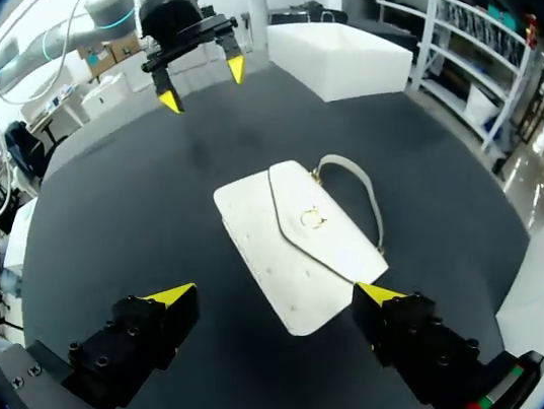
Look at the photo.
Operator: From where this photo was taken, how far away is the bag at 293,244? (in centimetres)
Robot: 22.6 centimetres
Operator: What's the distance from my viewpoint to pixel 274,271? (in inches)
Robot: 8.3 inches
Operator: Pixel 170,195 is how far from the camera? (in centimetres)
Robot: 34.6 centimetres
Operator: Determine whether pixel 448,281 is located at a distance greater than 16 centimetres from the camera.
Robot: yep
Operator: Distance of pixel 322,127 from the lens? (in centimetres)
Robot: 41.8 centimetres
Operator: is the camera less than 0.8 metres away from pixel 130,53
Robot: nope
